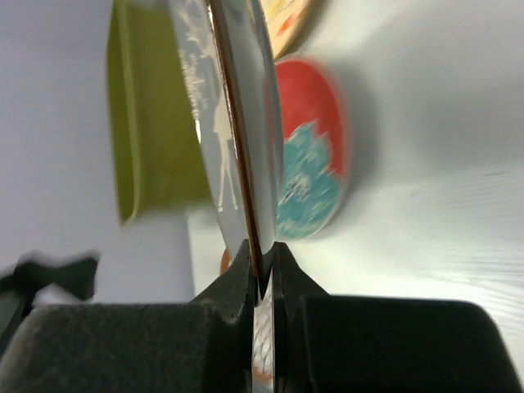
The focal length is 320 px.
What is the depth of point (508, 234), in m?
0.206
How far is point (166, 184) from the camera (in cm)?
48.1
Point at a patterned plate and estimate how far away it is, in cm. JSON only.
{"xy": [315, 138], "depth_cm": 35.3}
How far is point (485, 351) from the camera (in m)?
0.031
